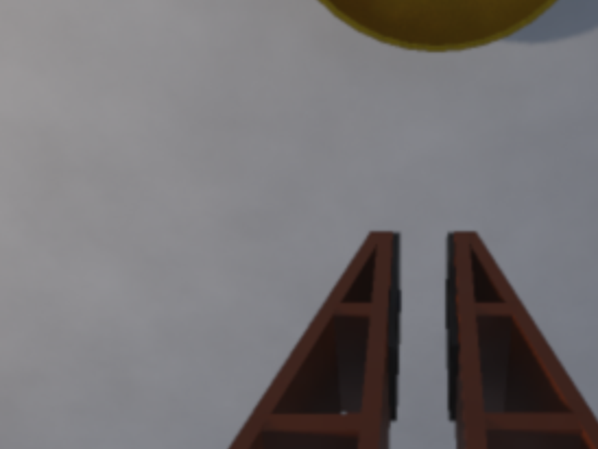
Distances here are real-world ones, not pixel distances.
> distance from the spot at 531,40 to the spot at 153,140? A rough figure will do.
About 19 centimetres
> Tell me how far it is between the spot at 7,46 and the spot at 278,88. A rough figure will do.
About 12 centimetres
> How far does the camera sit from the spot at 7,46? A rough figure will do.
About 39 centimetres
